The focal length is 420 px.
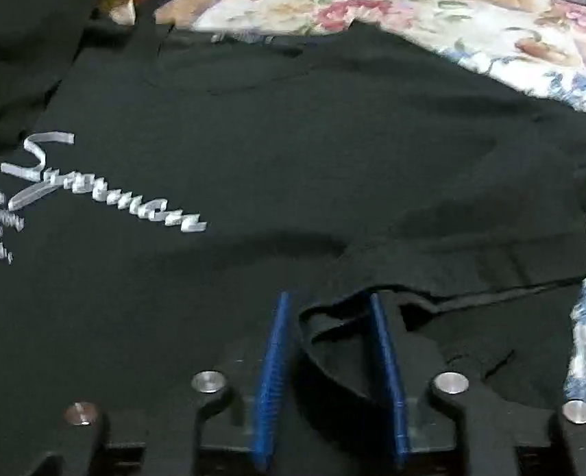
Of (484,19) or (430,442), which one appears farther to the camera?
(484,19)

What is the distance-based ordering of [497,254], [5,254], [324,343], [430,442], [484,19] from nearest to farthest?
[430,442]
[324,343]
[497,254]
[5,254]
[484,19]

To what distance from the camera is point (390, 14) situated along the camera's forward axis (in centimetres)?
93.2

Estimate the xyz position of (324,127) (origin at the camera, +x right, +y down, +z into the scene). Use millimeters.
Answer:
(17, -60, 224)

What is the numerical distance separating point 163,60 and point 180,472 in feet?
1.013

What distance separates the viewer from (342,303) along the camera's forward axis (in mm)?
128

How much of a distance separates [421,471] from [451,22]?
104.9cm

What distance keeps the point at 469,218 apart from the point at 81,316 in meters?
0.163

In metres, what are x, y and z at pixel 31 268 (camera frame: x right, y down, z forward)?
(-0.130, 0.018, 0.184)

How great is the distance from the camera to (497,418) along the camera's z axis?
0.215 feet

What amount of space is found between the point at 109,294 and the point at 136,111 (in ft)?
0.459

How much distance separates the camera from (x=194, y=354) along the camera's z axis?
0.152 metres

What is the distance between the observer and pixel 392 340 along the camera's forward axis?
0.315 feet

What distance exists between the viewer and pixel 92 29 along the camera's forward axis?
329 mm

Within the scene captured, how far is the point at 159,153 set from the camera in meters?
0.229

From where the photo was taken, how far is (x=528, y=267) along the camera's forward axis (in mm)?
145

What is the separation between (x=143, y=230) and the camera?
0.192 meters

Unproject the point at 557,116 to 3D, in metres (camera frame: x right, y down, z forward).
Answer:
(0.142, -0.063, 0.191)

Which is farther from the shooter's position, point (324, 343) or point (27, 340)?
point (27, 340)

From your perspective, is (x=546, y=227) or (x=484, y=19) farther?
(x=484, y=19)

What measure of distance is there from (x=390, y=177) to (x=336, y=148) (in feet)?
0.116

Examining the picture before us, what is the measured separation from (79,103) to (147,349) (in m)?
0.215

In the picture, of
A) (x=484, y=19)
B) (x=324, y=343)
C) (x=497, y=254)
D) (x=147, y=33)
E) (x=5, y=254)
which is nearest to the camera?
(x=324, y=343)
